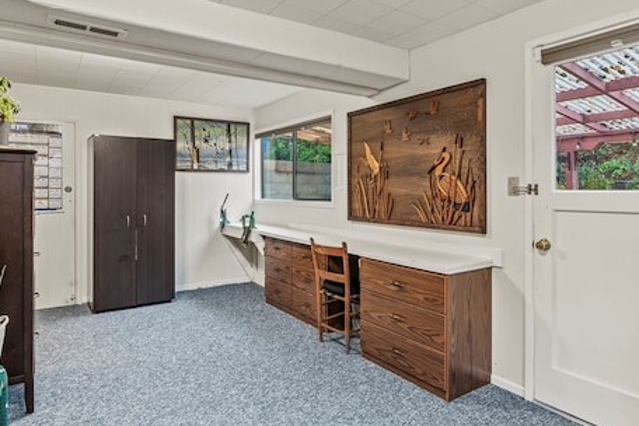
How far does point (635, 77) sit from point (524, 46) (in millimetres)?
635

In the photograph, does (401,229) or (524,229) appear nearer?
(524,229)

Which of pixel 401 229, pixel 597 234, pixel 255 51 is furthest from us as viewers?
pixel 401 229

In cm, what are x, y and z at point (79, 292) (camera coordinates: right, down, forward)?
(-277, 91, 497)

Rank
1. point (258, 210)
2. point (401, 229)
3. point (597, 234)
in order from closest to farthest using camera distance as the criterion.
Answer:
point (597, 234), point (401, 229), point (258, 210)

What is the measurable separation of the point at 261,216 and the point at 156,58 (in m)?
3.30

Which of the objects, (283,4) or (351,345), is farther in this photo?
(351,345)

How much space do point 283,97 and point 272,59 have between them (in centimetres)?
241

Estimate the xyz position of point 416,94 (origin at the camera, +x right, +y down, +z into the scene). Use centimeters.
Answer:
(77, -94, 334)

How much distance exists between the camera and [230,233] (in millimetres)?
5632

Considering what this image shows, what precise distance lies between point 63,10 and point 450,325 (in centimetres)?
274

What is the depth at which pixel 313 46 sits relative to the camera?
294 cm

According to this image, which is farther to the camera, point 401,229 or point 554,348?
point 401,229

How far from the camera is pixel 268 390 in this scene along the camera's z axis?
277 cm

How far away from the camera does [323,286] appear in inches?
144

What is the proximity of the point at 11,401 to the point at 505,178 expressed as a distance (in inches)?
134

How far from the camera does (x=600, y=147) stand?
234cm

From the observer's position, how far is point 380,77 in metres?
3.33

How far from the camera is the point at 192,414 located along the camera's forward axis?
249 cm

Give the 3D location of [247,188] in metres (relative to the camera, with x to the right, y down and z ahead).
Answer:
(-1.02, -0.35, 6.06)

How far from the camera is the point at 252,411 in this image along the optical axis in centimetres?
251

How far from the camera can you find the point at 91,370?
310cm

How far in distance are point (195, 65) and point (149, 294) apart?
113 inches
